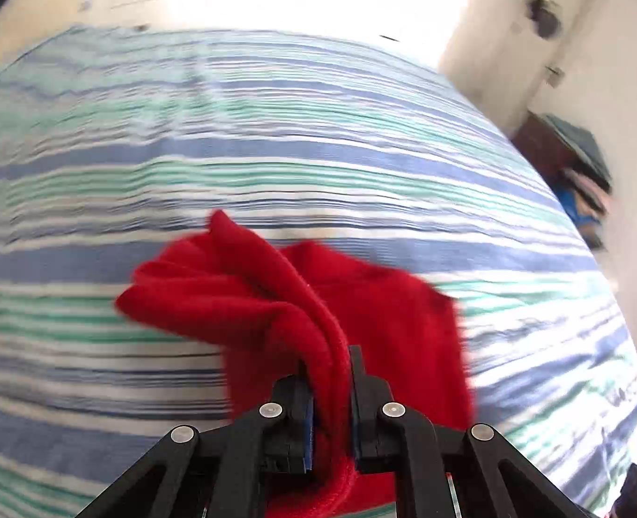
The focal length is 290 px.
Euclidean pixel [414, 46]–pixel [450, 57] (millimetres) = 474
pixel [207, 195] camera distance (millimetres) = 342
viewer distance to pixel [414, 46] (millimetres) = 1575
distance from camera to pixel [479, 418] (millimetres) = 238
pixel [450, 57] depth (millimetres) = 1777
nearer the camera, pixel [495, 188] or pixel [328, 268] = pixel [328, 268]
